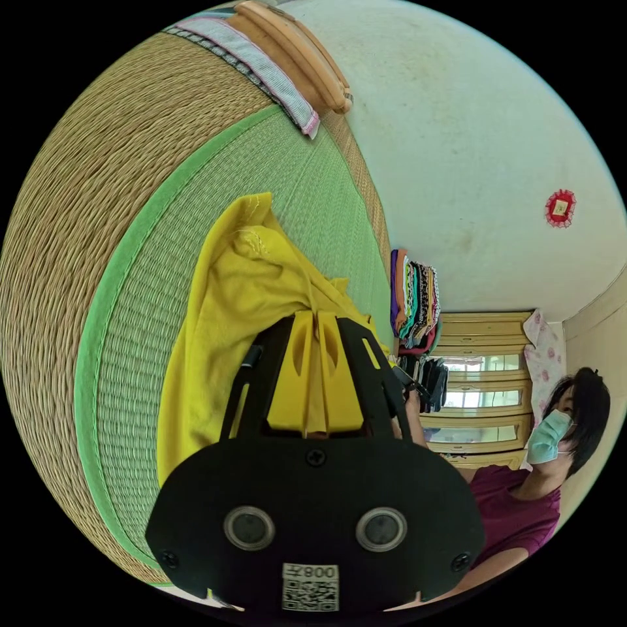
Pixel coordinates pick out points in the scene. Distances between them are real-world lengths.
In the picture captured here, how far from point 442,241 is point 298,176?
4.356 feet

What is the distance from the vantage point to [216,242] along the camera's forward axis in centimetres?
13.5

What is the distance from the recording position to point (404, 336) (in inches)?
54.79

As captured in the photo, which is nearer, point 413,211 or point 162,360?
point 162,360

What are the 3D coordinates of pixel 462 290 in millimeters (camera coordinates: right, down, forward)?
(1600, -320, 1619)

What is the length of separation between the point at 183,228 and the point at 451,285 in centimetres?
216.0

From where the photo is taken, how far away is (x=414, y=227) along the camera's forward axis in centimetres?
106.4

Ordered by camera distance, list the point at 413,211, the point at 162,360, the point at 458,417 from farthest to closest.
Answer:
1. the point at 458,417
2. the point at 413,211
3. the point at 162,360

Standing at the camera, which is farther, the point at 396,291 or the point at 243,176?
the point at 396,291

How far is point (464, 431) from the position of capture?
1676mm

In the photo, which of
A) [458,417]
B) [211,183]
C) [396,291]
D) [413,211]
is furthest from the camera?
[458,417]

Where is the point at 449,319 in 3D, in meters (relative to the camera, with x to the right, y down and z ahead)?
(1.813, 0.001, 2.130)

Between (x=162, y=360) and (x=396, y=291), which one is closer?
(x=162, y=360)

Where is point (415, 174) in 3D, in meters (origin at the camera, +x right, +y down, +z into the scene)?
(0.518, -0.759, 0.700)

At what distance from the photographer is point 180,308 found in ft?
0.391

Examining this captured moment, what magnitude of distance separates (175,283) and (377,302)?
0.782 m

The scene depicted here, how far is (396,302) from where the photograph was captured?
1.165m

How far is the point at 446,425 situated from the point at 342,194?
274.4cm

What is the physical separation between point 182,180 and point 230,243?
7.8 centimetres

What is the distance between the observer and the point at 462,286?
1.558 meters

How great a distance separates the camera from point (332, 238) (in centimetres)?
37.5

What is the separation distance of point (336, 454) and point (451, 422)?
2807 millimetres

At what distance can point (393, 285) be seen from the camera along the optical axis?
1209 mm
